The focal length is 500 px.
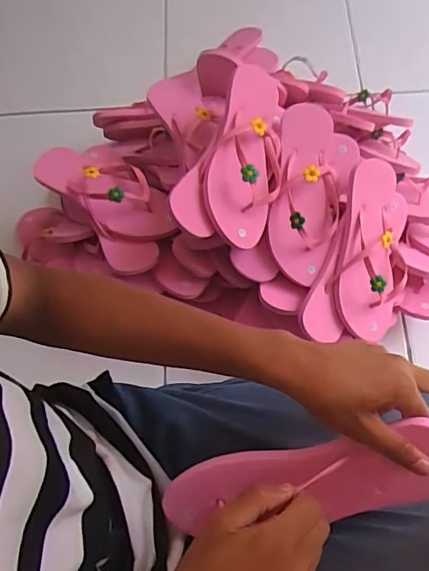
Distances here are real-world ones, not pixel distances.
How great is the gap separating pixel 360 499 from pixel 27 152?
0.924 metres

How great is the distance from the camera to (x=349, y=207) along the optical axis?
27.42 inches

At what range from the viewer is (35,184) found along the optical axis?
106.0cm

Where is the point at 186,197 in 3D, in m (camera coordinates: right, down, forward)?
(-0.034, -0.110, 0.653)

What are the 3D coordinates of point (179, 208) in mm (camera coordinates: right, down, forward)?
(-42, -96, 653)

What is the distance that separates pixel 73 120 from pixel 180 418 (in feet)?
2.432

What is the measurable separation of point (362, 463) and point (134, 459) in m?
0.215

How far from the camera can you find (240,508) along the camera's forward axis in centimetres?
34.6

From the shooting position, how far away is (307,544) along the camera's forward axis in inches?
12.71

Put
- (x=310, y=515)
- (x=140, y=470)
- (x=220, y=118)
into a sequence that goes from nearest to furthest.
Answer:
(x=310, y=515)
(x=140, y=470)
(x=220, y=118)

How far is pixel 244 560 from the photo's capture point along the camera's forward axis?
12.49 inches

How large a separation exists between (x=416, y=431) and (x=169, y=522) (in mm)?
232

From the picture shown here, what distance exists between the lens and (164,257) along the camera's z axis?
75.7cm

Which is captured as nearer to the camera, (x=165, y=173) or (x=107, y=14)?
(x=165, y=173)

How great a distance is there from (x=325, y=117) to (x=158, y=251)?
29.9 cm

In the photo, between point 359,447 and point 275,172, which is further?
point 275,172

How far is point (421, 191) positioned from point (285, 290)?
0.912ft

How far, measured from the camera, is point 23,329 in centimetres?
43.7

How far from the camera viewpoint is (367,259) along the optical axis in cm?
66.8

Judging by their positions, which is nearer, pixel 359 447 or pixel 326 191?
pixel 359 447

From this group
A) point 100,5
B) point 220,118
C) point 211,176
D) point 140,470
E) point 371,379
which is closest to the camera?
point 371,379

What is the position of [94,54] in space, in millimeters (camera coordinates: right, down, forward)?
(-293, -569, 1329)

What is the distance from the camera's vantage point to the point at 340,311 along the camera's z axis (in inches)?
27.40
